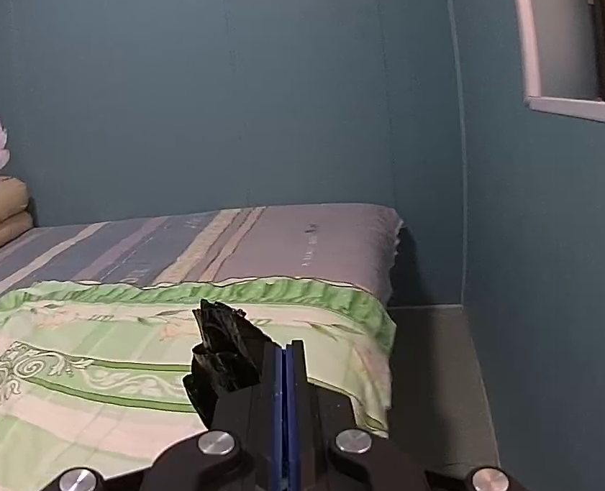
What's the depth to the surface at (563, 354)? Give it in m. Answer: 0.625
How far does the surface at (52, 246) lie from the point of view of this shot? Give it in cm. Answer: 162.6
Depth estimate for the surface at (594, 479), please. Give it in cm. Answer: 43.7
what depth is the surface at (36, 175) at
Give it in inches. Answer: 77.3
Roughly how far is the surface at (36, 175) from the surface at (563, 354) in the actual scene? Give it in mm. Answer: 2307
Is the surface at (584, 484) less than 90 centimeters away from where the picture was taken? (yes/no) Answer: yes
